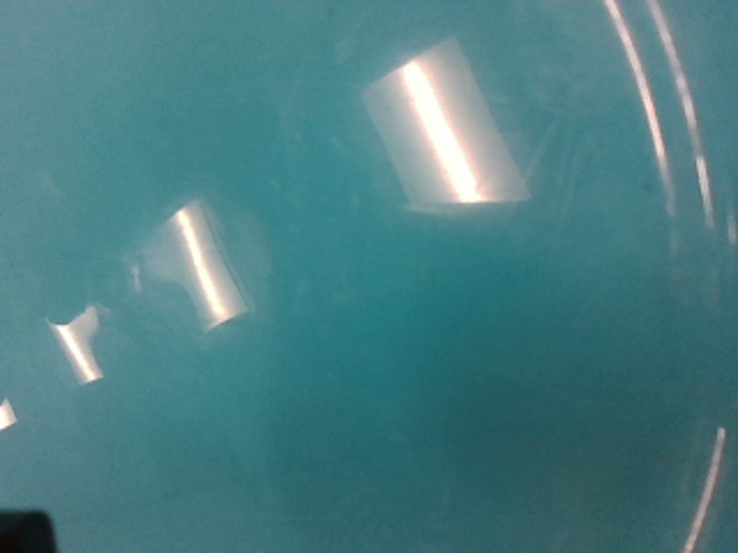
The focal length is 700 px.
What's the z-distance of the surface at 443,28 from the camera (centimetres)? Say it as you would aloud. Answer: seven centimetres
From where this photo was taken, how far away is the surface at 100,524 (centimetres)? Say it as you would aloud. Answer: eleven centimetres
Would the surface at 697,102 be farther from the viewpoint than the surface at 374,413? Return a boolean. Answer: false
